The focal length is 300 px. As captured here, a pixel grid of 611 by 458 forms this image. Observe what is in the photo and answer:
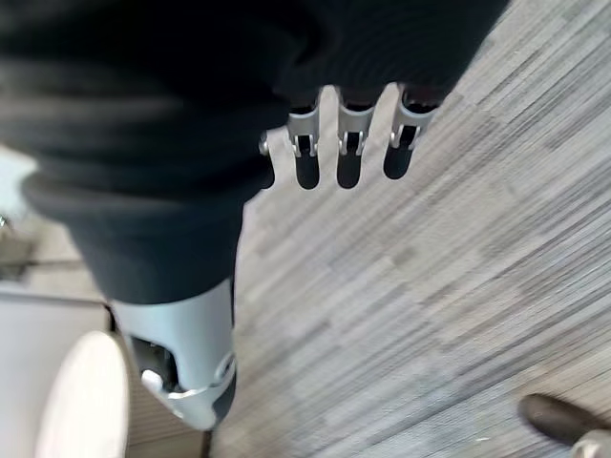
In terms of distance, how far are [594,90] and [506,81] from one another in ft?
0.48

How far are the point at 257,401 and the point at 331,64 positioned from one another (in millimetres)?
894

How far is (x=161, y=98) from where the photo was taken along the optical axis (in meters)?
0.04

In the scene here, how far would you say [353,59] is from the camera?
61mm

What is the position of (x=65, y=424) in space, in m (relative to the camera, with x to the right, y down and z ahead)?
(-0.680, 0.545, 0.889)

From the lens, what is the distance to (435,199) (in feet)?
2.12

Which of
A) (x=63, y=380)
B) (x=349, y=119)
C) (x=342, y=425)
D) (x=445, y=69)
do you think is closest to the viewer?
(x=445, y=69)

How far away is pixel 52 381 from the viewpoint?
46.54 inches

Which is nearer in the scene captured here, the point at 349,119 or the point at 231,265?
the point at 231,265

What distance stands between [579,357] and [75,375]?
4.096 ft

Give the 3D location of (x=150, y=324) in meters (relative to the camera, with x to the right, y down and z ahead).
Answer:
(-0.030, 0.017, 0.062)

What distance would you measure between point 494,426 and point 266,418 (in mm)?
516

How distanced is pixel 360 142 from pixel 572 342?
0.55 metres

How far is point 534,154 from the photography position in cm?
55.8

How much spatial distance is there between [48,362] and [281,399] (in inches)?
42.03

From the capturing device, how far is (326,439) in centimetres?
67.7

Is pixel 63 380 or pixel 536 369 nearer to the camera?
pixel 536 369

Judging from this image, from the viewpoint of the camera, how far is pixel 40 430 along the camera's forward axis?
1032 millimetres

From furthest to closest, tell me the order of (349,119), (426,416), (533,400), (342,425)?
1. (342,425)
2. (426,416)
3. (533,400)
4. (349,119)

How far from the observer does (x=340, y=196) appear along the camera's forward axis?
2.656ft

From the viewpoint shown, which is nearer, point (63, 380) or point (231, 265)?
point (231, 265)

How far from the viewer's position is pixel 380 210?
0.72 meters

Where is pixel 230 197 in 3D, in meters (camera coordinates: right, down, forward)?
(-0.012, -0.008, 0.057)
